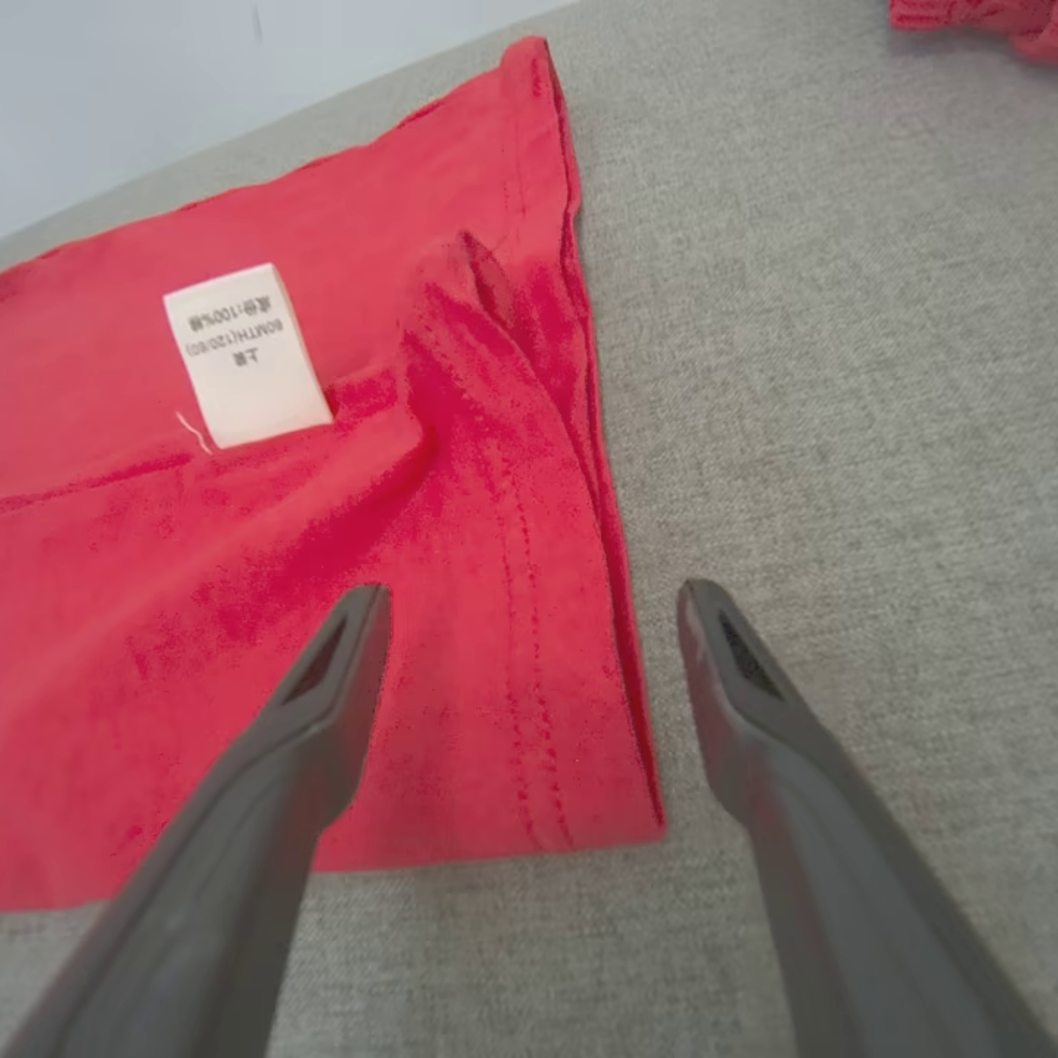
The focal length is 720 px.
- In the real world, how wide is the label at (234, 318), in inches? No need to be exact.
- 1 in
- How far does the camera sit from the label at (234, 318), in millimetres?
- 150 mm
